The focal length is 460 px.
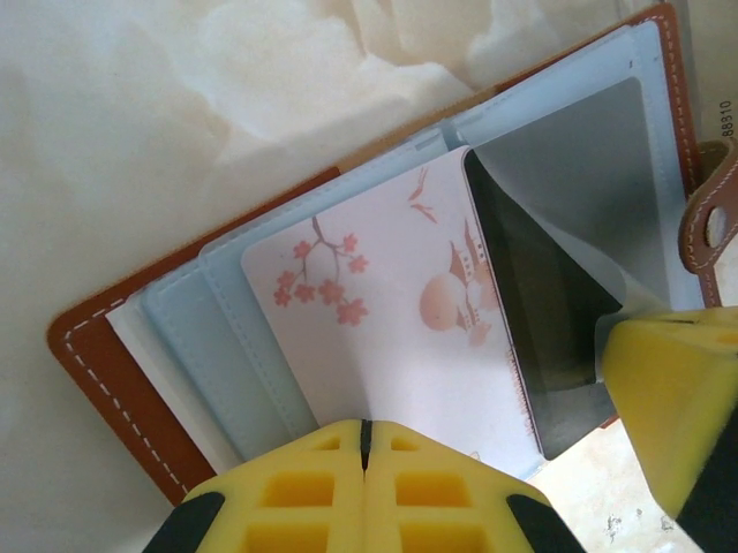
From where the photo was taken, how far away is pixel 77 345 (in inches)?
3.02

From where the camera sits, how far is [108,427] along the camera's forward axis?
8.1 centimetres

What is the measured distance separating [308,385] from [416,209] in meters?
0.041

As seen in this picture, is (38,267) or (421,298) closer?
(38,267)

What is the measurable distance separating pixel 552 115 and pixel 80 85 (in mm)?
93

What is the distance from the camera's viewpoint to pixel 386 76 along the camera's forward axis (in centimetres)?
9.8

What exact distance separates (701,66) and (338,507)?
0.541ft

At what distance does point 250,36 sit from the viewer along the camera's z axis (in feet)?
0.277

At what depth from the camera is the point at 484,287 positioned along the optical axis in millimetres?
102

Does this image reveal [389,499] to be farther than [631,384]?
No

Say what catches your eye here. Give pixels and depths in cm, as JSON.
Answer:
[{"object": "dark credit card", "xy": [543, 335], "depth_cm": 11.2}, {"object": "card holder", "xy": [98, 357], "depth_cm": 7.8}, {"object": "whitish credit card", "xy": [391, 312], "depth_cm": 9.4}]

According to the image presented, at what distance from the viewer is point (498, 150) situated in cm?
9.7

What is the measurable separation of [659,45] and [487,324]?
0.081m

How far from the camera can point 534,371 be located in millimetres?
113

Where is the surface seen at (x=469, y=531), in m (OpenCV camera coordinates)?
(0.014, 0.032, 0.058)

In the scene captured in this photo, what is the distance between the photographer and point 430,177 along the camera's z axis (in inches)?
3.58

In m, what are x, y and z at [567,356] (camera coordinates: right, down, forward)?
(0.054, 0.020, 0.117)

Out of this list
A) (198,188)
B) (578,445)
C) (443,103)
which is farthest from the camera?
(578,445)
